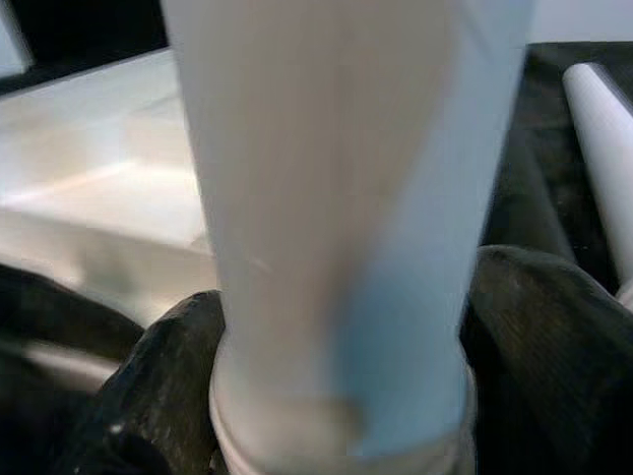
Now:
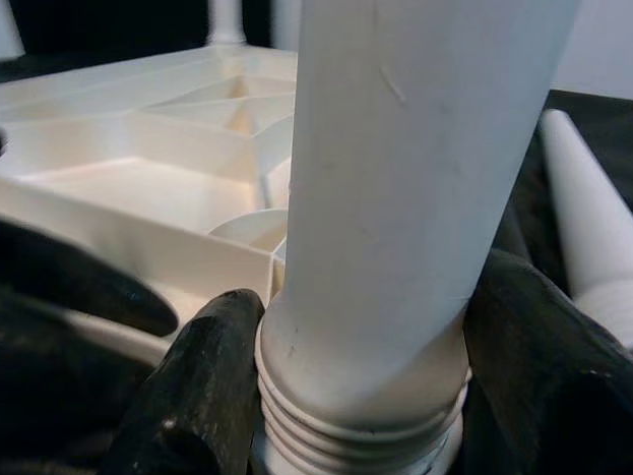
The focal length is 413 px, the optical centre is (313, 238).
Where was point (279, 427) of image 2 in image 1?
out of view
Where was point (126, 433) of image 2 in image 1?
on the gripper
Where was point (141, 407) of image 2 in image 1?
on the gripper
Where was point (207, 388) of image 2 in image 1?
on the gripper
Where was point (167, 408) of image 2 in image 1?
on the gripper
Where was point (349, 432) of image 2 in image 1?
out of view
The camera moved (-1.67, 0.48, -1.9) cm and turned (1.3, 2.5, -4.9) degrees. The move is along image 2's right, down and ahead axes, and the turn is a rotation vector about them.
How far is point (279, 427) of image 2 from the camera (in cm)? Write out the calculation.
Match in image 1: out of view, so can't triangulate
Depth ≈ 7.8 cm
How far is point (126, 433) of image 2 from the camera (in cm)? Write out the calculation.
Match in image 1: it moves with the camera, so can't triangulate
Depth ≈ 5.9 cm
